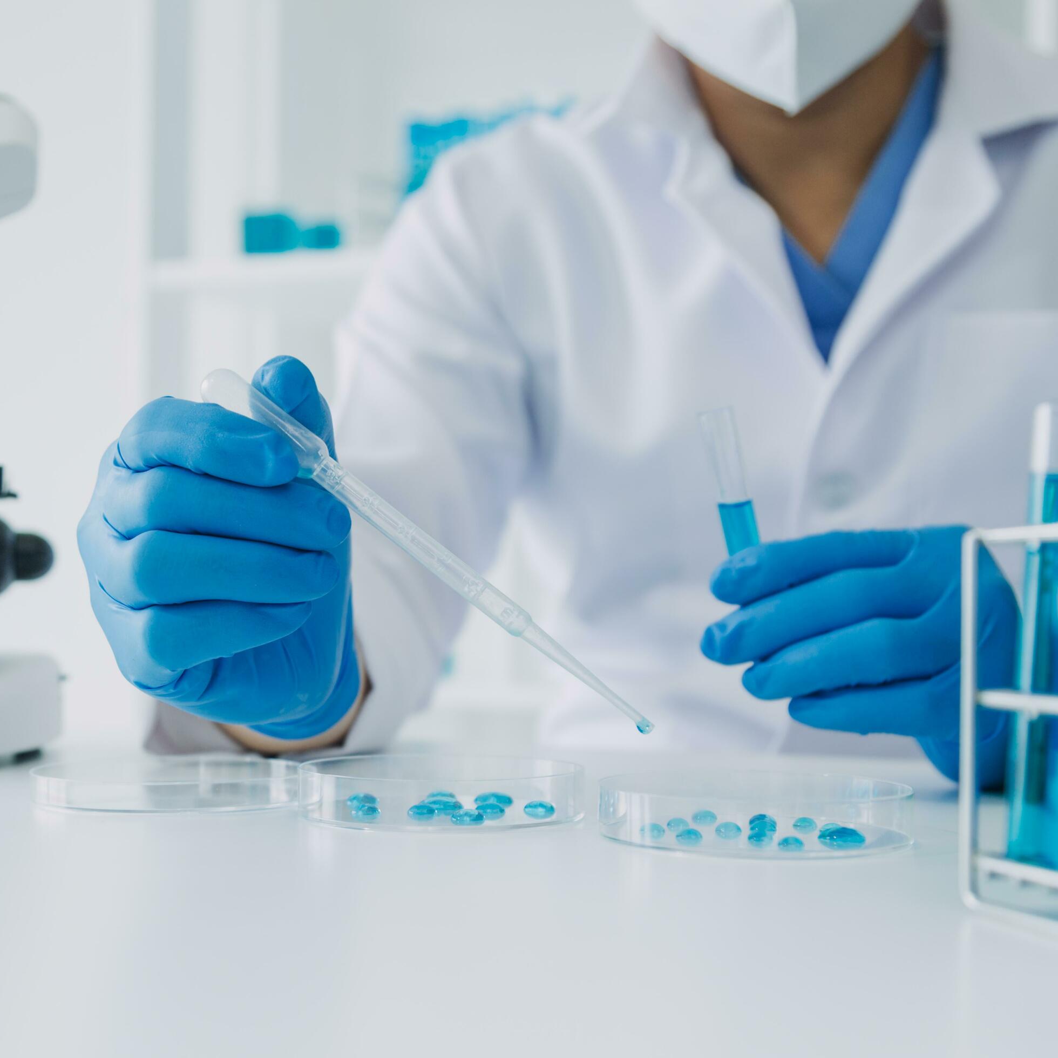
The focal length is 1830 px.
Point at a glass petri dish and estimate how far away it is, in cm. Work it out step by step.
Location: (755, 812)
Endpoints: (599, 809), (910, 819)
Size in the image = √((910 - 599)² + (819 - 809)²) = 311 px
Actual size ≈ 10.4 cm
Distance = focal length · actual size / size in the image = 1830 · 10.4 / 311 = 61.2 cm
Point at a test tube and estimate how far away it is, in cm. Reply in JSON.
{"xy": [1051, 635], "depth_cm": 49.8}
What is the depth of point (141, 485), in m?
0.65
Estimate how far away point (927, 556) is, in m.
0.73
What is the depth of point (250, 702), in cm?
70.8
